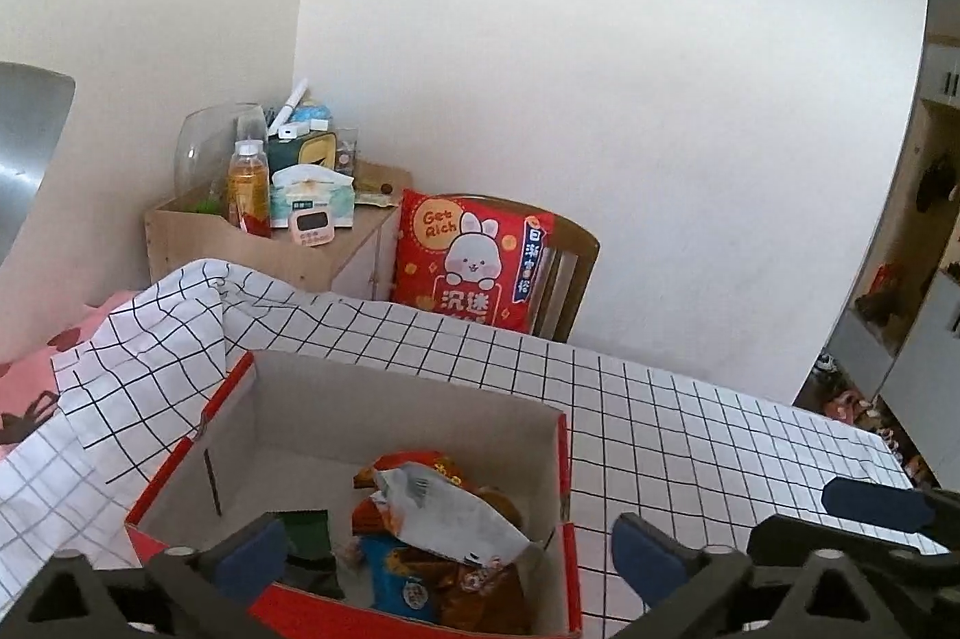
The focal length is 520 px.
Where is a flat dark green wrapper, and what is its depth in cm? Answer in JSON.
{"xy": [308, 532], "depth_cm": 40.4}
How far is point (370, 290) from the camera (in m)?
1.04
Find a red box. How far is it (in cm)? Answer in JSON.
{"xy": [427, 632], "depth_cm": 25.8}
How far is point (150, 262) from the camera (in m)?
0.75
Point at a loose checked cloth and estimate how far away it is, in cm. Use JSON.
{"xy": [694, 433], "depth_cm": 61.5}
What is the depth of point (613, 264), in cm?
127.7
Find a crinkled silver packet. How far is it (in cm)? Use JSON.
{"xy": [455, 515], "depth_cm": 34.5}
